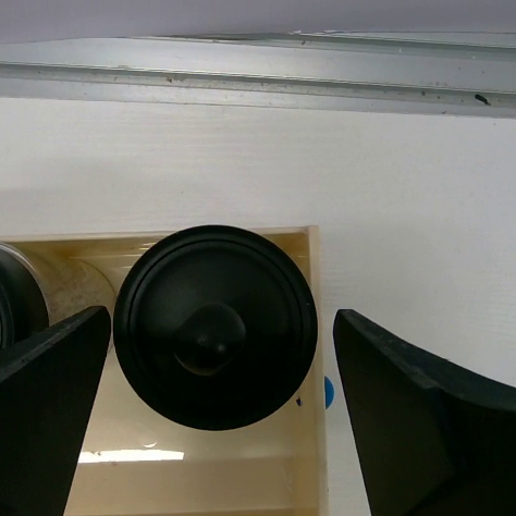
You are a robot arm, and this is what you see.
Edge to edge, how wide is the black-capped condiment bottle seen at (215, 327), in mm? Answer in JSON.

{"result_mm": 61}

What's the distance from my viewpoint to the black-capped condiment bottle seen at (215, 327), in mm? Answer in JSON.

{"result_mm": 90}

